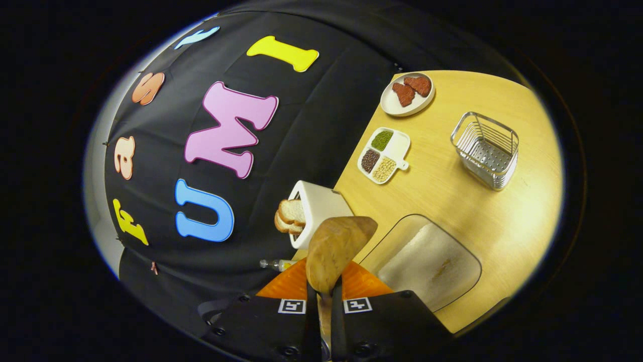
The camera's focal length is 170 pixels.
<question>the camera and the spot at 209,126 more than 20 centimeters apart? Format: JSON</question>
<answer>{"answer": true}</answer>
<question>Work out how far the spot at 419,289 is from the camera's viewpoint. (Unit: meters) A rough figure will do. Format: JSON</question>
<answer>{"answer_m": 0.21}</answer>
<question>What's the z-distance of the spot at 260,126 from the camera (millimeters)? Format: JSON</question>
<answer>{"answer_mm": 532}</answer>
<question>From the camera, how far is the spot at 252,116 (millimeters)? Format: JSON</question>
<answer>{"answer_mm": 507}</answer>
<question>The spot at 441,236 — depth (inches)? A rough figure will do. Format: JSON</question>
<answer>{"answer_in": 9}</answer>
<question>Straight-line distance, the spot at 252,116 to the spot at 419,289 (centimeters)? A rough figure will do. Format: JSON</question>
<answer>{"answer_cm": 75}</answer>
